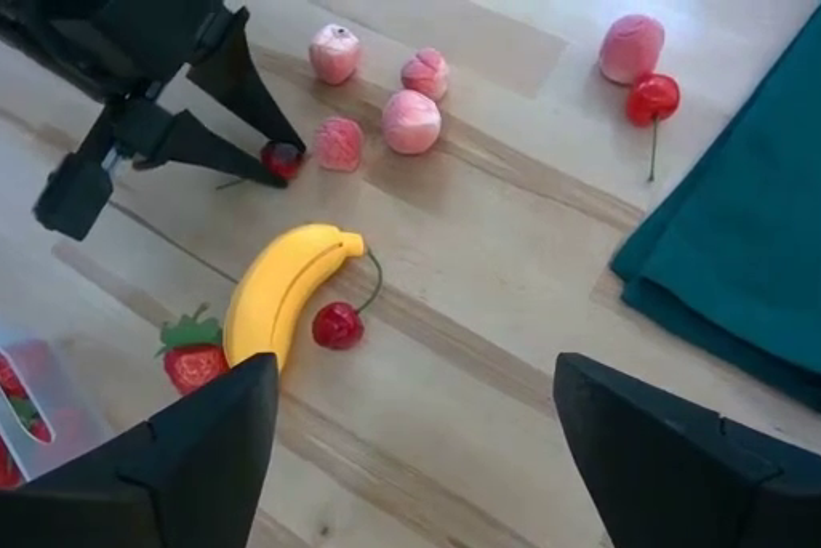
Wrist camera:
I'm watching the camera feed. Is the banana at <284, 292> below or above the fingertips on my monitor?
above

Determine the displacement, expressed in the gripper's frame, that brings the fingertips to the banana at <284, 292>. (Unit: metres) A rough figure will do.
0.06 m to the left, then 0.04 m down, then 0.14 m forward

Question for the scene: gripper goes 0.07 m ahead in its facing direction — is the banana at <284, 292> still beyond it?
yes

